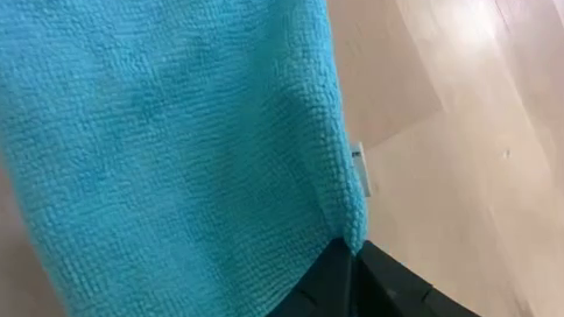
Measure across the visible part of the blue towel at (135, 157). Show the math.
Physical span ≈ 9.4 cm
Endpoints: (4, 159), (350, 156)
Apparent span = sqrt((350 - 4)^2 + (159 - 156)^2) = 346 px
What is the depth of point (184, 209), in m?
0.120
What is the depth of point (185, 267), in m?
0.118
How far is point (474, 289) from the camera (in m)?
0.168
